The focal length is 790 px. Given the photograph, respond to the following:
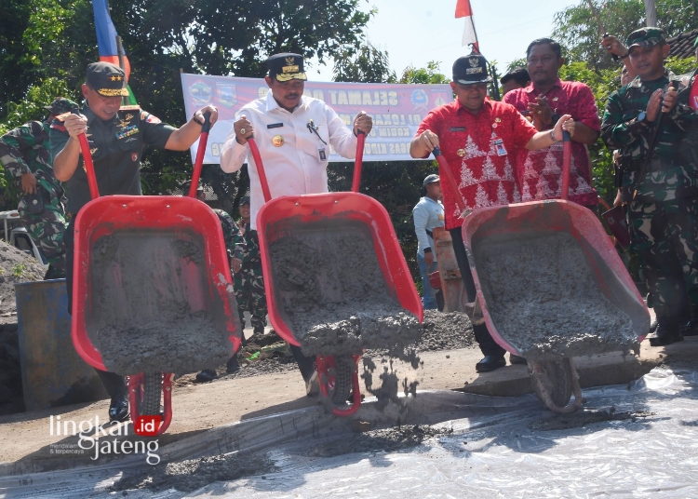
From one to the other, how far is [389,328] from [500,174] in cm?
136

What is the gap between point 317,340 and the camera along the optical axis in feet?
11.8

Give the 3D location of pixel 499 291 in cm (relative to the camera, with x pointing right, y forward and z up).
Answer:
(77, 408, -22)

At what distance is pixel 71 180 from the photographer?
4.18m

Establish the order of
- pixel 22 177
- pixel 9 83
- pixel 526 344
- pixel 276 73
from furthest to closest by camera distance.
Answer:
pixel 9 83, pixel 22 177, pixel 276 73, pixel 526 344

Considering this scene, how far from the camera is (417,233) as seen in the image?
30.6ft

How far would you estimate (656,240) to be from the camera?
5.03 meters

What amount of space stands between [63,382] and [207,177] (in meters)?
9.80

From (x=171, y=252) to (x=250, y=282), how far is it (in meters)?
2.81

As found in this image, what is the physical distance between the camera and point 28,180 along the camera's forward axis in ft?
20.1

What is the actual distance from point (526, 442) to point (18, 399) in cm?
386

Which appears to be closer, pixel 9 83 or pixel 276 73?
pixel 276 73

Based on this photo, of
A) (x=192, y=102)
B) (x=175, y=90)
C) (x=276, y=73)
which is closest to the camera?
(x=276, y=73)

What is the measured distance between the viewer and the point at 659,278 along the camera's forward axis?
200 inches

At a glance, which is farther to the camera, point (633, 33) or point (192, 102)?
point (192, 102)

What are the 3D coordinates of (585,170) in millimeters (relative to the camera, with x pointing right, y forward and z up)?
(1435, 4797, 476)

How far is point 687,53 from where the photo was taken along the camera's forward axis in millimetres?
16500

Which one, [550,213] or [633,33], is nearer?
[550,213]

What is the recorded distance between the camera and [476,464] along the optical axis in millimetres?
3223

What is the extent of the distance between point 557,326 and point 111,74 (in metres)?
2.57

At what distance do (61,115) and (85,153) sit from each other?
1.03ft

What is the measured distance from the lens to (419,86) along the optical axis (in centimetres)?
1177

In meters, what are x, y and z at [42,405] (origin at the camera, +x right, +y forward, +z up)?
(-1.99, 5.13, -1.01)
